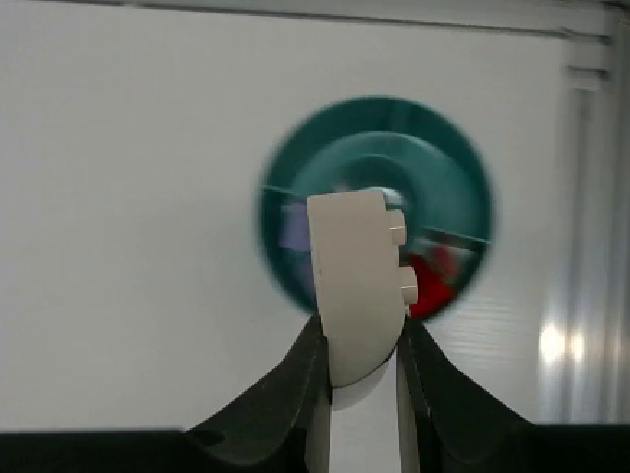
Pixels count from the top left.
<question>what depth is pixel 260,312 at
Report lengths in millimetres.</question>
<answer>Approx. 447 mm</answer>
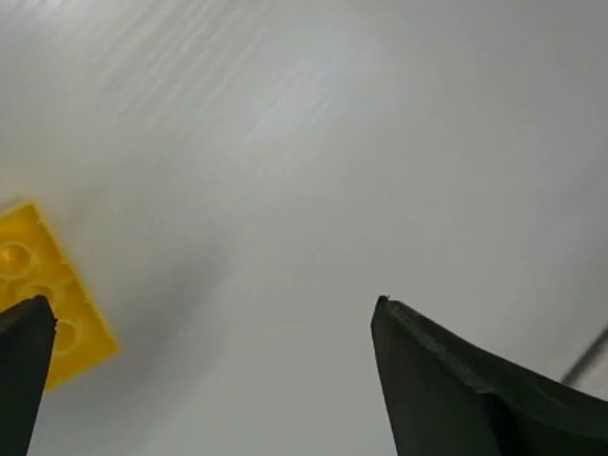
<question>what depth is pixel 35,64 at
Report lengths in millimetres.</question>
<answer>Approx. 185 mm</answer>
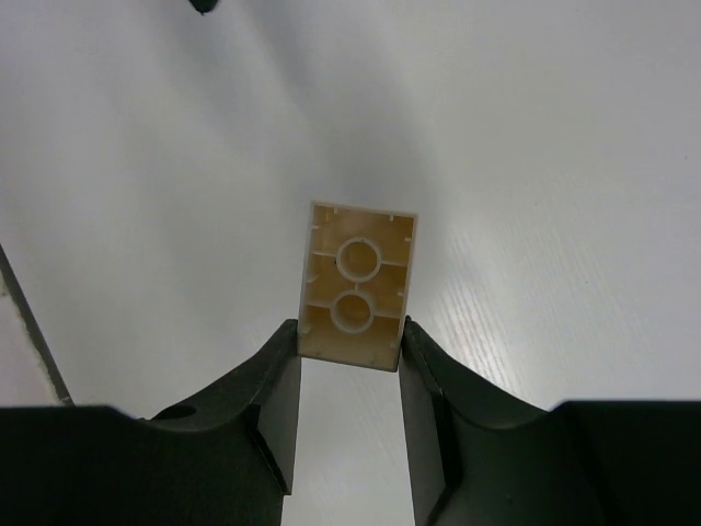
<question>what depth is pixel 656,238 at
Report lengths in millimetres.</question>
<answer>Approx. 292 mm</answer>
